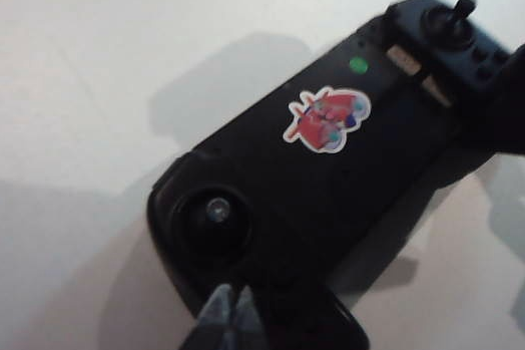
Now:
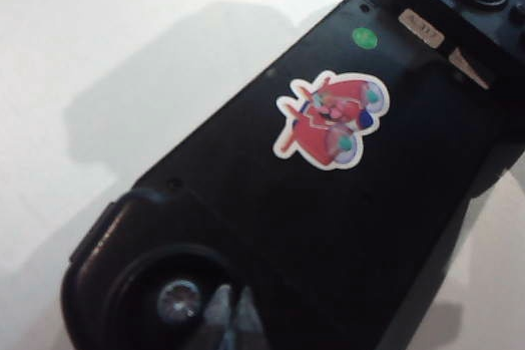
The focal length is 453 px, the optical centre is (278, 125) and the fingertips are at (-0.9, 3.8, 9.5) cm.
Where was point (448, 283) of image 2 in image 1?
[410, 245]
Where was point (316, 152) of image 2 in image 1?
[312, 140]
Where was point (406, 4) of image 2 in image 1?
[393, 42]
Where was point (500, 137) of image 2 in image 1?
[456, 142]
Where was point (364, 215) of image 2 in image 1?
[340, 183]
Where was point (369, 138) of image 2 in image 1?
[351, 134]
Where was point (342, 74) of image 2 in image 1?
[337, 90]
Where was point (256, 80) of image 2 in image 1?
[276, 90]
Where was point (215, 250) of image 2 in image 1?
[238, 190]
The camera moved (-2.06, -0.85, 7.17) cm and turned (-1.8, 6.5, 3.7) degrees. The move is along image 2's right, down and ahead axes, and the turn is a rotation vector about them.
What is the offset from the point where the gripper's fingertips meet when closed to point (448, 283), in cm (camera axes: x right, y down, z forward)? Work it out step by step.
Same point in image 1: (410, 245)
Lens distortion: small
Corrected for the turn = (410, 245) rotated by (1.8, -6.5, -3.7) degrees = (362, 220)
Disparity in x = 362 - 448 = -86 px
Pixels from centre = 362 - 278 = 84 px
Depth = (focal length * move right - pixels from centre * move ahead) / disparity = (453 * (-2.06) - 84 * 7.17) / (-86) = (-933.18 - 602.28) / (-86) = -1535.46 / (-86) = 17.9 cm
Right of the camera = (x - centre x) * depth / focal length = (448 - 278) * 17.9 / 453 = 6.7 cm
Down from the camera = (y - centre y) * depth / focal length = (283 - 125) * 17.9 / 453 = 6.2 cm
From the fingertips = (right, down, depth) - fingertips = (6.7, 6.2, 17.9) - (-0.9, 3.8, 9.5) = (7.6, 2.4, 8.4) cm
Is that point where the fingertips would close? no
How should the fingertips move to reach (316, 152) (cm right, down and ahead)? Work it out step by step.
Same point in image 1: (312, 140)
Lens distortion: small
Corrected for the turn = (312, 140) rotated by (1.8, -6.5, -3.7) degrees = (261, 125)
Disparity in x = 261 - 316 = -55 px
Pixels from centre = 261 - 278 = -17 px
Depth = (focal length * move right - pixels from centre * move ahead) / disparity = (453 * (-2.06) - (-17) * 7.17) / (-55) = (-933.18 - (-121.89)) / (-55) = -811.29 / (-55) = 14.8 cm
Right of the camera = (x - centre x) * depth / focal length = (316 - 278) * 14.8 / 453 = 1.2 cm
Down from the camera = (y - centre y) * depth / focal length = (152 - 125) * 14.8 / 453 = 0.9 cm
From the fingertips = (right, down, depth) - fingertips = (1.2, 0.9, 14.8) - (-0.9, 3.8, 9.5) = (2.1, -2.9, 5.3) cm
Is that point where the fingertips would close? no
